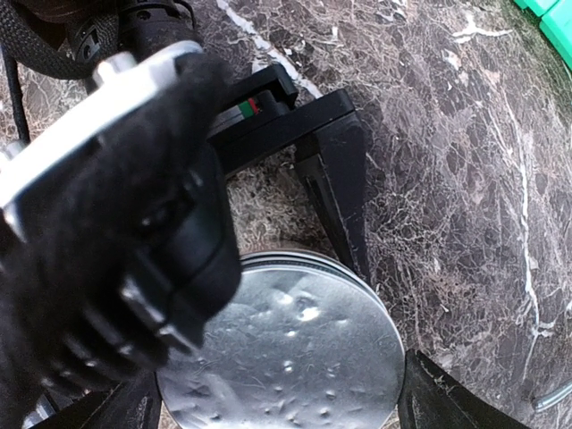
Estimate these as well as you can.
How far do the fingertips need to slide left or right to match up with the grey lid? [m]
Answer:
right by 0.007 metres
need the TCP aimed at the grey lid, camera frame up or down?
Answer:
up
